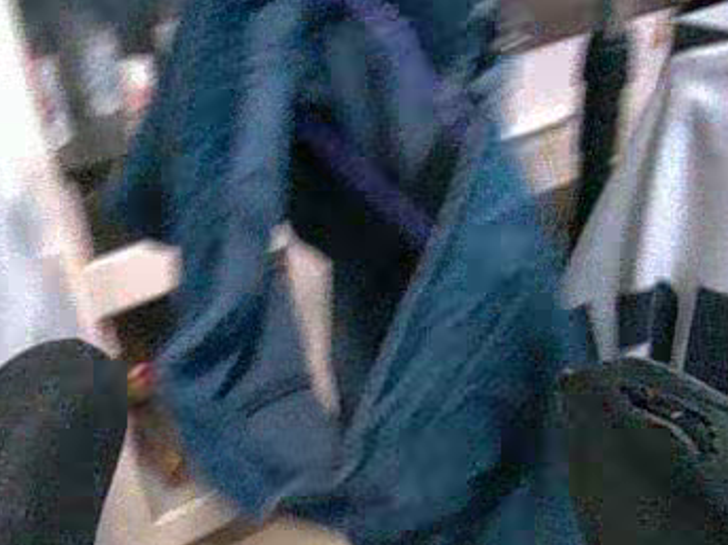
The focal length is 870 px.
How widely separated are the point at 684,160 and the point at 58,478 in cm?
42.7

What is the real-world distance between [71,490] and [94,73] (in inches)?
33.39

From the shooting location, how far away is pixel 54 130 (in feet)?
2.769

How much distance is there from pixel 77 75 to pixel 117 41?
2.11 inches

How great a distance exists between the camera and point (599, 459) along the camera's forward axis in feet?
0.307

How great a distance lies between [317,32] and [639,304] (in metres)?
0.221

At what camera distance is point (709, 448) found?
0.077m

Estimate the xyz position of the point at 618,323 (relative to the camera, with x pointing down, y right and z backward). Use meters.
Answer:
(0.028, 0.137, -0.485)

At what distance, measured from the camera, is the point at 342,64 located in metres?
0.427

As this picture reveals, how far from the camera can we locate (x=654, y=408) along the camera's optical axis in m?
0.085

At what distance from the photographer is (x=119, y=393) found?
0.330 feet

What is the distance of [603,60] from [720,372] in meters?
0.252

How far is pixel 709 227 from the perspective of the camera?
454 millimetres

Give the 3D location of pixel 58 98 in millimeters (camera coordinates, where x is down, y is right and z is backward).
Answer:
(-172, -301, -836)

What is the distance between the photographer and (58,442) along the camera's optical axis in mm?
76

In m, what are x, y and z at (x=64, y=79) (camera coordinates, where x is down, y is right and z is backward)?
(-0.192, -0.297, -0.842)

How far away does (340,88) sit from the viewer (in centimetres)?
43.1
